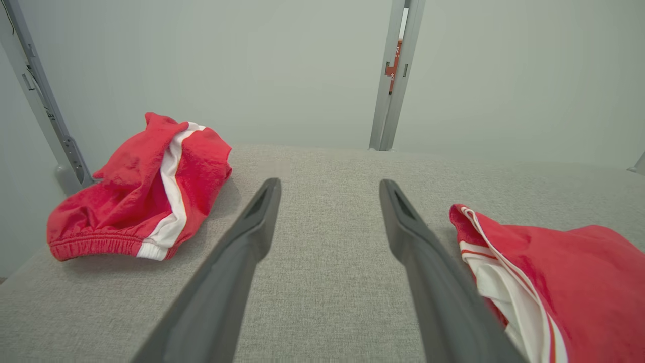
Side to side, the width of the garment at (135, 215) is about 16.2 centimetres.
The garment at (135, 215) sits 22.4 centimetres from the camera.
